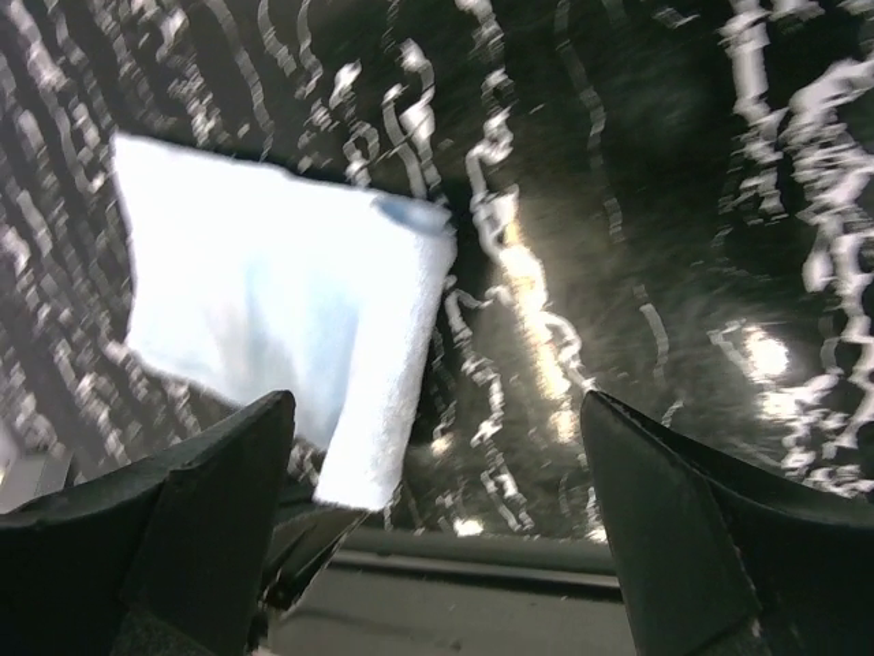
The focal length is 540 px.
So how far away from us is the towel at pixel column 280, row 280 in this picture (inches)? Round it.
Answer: Around 13 inches
